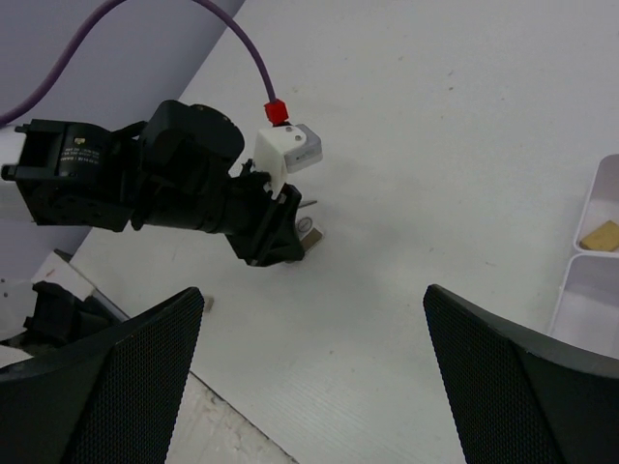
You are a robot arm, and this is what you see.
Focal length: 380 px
the tan eraser located at (602, 234) along-axis distance ahead of gripper: 6 inches
the tan eraser located at (602, 234) left-right relation to gripper: right
